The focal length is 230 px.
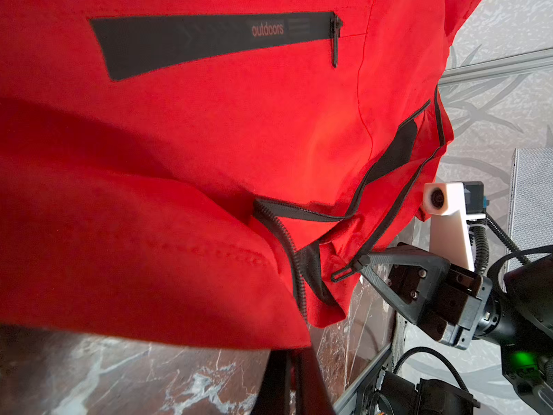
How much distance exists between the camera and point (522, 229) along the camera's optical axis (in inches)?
21.48

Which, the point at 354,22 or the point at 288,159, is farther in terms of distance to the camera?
the point at 354,22

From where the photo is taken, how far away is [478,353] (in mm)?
569

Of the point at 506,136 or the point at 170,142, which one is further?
the point at 506,136

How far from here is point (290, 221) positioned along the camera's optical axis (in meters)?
0.148

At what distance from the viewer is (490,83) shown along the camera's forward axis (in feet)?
2.097

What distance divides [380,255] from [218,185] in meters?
0.173

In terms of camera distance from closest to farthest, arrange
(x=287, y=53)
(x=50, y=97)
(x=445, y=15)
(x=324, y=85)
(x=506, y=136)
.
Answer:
(x=50, y=97) < (x=287, y=53) < (x=324, y=85) < (x=445, y=15) < (x=506, y=136)

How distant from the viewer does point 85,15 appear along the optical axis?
0.074 metres

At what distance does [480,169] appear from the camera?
62.6cm

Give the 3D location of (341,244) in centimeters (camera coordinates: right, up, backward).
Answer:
(6.4, -3.4, -22.0)

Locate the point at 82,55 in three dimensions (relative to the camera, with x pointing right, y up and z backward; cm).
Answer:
(-5.7, 4.2, -7.4)

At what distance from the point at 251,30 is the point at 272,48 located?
0.051 ft

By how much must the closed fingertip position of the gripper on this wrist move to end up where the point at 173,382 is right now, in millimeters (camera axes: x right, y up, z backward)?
(-60, -36, -34)

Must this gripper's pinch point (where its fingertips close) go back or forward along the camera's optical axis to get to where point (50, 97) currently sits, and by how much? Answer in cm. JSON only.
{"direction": "back", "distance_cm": 2.2}

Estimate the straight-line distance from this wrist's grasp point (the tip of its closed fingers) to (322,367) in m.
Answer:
0.215

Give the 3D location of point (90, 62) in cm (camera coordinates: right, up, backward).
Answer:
(-5.6, 4.1, -7.5)

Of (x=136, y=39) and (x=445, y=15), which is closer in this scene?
(x=136, y=39)

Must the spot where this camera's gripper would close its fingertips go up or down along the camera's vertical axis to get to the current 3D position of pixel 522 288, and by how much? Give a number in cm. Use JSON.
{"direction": "down", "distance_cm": 2.2}

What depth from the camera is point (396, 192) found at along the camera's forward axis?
0.243 m

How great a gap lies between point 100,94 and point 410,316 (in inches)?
10.43

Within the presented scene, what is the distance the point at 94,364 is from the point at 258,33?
157 mm

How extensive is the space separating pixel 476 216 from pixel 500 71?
0.704m

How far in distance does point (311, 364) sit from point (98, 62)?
0.109 meters

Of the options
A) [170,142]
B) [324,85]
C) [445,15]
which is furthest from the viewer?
[445,15]

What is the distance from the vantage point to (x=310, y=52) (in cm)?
14.9

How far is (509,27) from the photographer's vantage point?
53.1 cm
